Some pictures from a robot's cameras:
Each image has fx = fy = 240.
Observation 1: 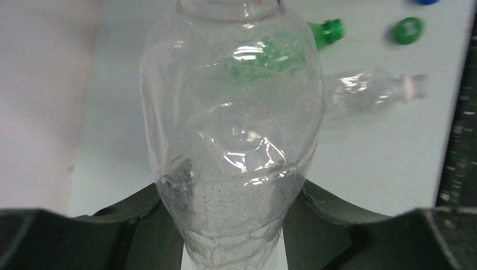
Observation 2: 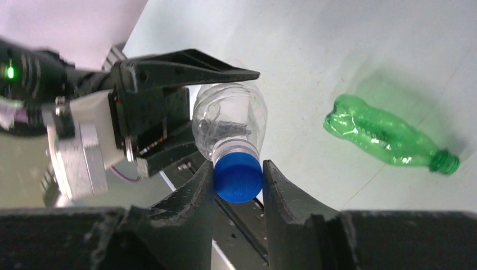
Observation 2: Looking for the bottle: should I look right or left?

right

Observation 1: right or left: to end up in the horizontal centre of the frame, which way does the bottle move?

left

